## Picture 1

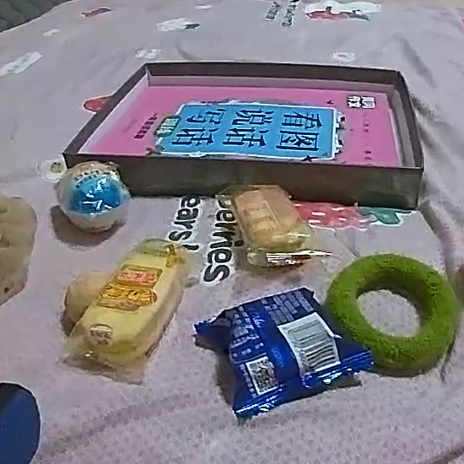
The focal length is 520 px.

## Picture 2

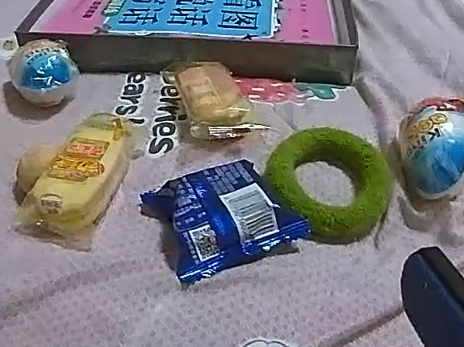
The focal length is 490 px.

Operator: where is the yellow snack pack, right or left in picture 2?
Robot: left
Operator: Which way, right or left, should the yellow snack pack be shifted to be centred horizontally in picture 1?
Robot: right
